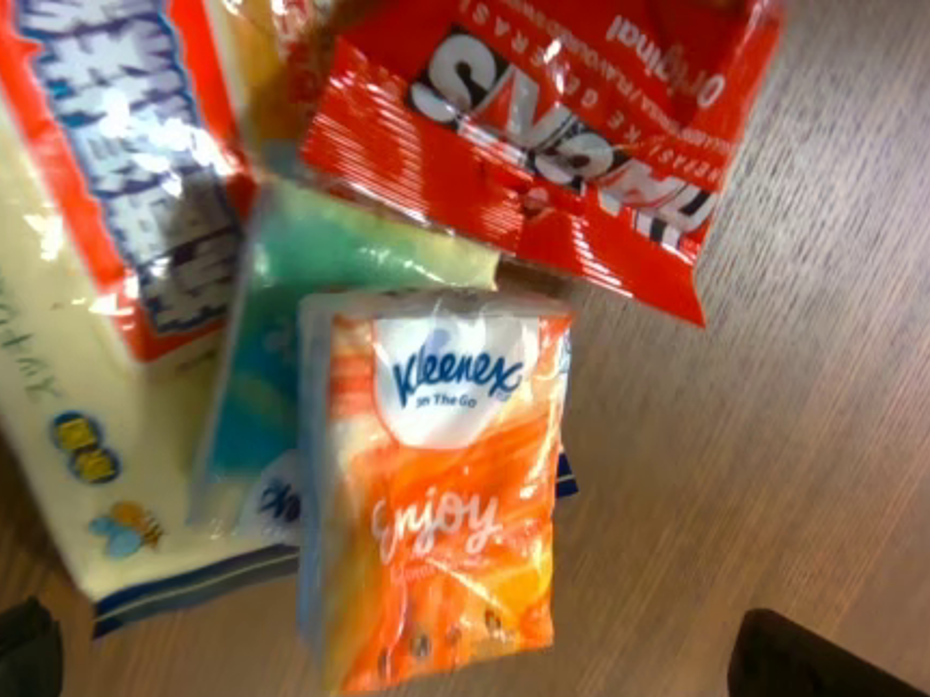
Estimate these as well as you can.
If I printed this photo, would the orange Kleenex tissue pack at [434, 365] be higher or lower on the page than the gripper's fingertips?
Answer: higher
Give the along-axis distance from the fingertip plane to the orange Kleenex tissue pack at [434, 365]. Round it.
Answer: 0.04 m
